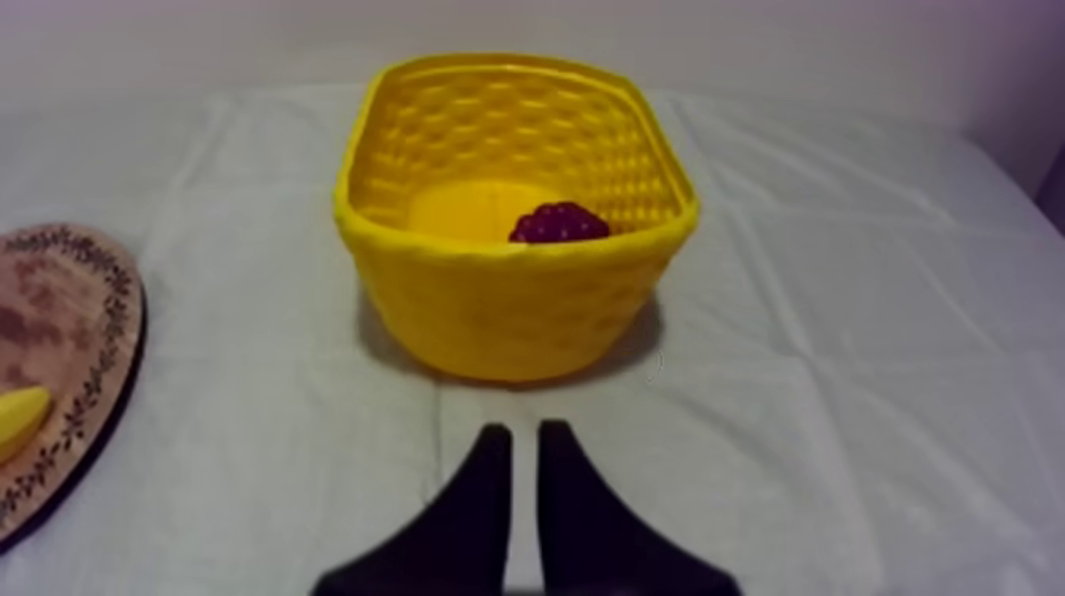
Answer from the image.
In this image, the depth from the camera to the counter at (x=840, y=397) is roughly 0.355 m.
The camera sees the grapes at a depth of 0.367 m.
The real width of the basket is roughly 0.167 m.
